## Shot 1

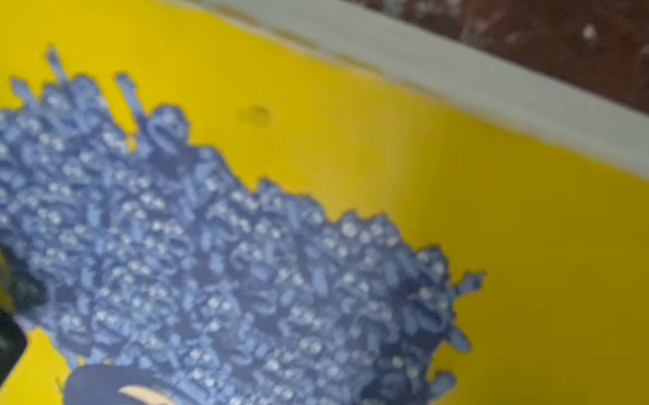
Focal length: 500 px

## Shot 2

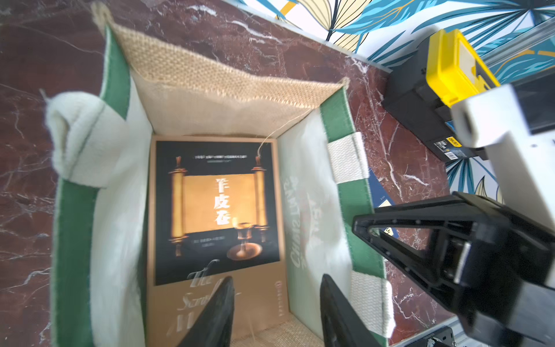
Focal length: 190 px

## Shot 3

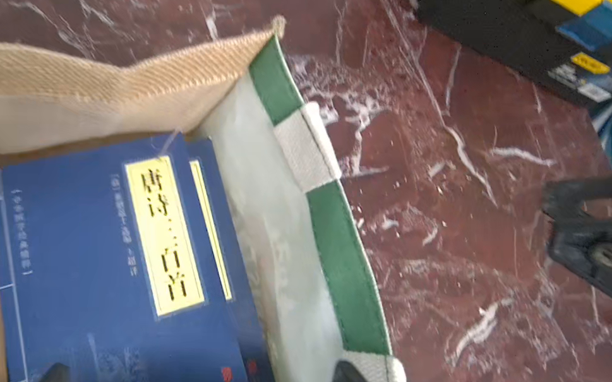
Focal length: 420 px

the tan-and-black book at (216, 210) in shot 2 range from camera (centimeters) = 22.0
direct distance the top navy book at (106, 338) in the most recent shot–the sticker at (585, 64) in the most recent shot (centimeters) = 73.5
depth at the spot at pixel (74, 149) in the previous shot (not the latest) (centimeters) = 8.5
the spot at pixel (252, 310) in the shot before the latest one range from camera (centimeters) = 21.4
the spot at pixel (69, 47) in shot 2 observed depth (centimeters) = 28.4
